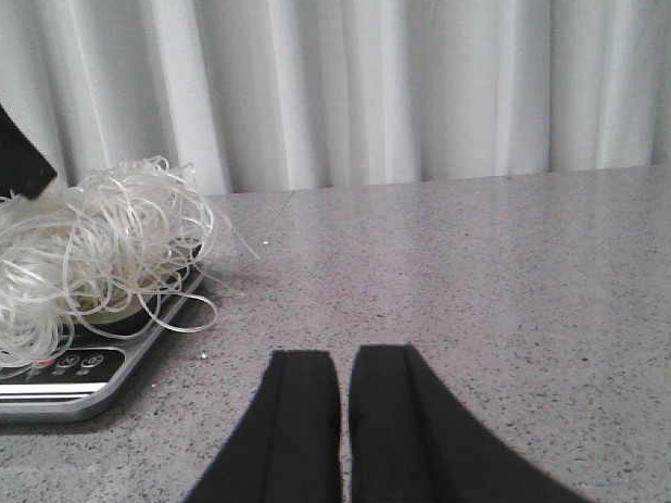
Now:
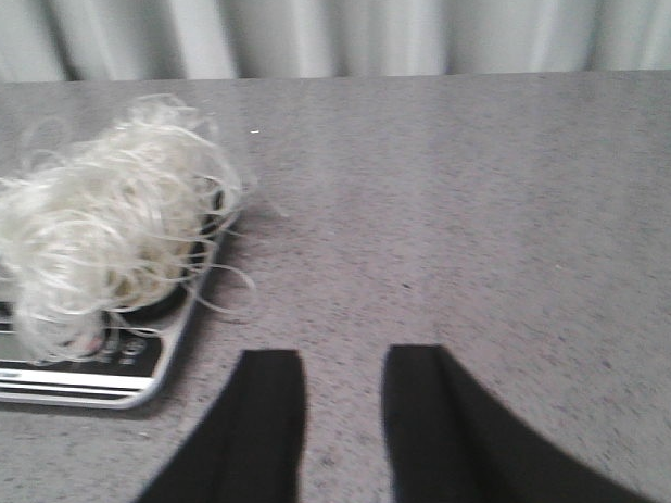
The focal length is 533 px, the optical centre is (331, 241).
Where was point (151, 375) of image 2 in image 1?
[106, 380]
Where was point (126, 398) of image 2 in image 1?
[76, 399]
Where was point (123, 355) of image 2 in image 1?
[79, 368]
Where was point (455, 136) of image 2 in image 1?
[428, 217]
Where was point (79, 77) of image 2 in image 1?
hidden
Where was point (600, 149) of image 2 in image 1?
[565, 217]
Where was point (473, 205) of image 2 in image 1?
[446, 259]
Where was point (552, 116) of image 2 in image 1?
[518, 200]
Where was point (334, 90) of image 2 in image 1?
[318, 196]
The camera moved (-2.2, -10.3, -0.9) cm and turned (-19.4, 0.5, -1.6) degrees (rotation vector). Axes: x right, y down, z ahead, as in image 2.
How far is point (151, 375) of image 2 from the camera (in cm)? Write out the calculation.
Same point in image 1: (106, 380)
Lens distortion: small
With the camera's turn undone = (106, 380) rotated by (19.4, -0.5, 1.6) degrees = (105, 190)
Shift in y = 190 - 375 = -185 px
Pixels from centre = 190 - 241 = -51 px
Depth = (focal length × move down - pixels from centre × move ahead) / shift = (533 × (-10.3) - (-51) × (-0.9)) / (-185) = (-5489.9 - 45.9) / (-185) = -5535.8 / (-185) = 29.9 cm
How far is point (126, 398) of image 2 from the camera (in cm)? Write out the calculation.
Same point in image 1: (76, 399)
Lens distortion: small
With the camera's turn undone = (76, 399) rotated by (19.4, -0.5, 1.6) degrees = (78, 207)
Shift in y = 207 - 398 = -191 px
Pixels from centre = 207 - 241 = -34 px
Depth = (focal length × move down - pixels from centre × move ahead) / shift = (533 × (-10.3) - (-34) × (-0.9)) / (-191) = (-5489.9 - 30.6) / (-191) = -5520.5 / (-191) = 28.9 cm
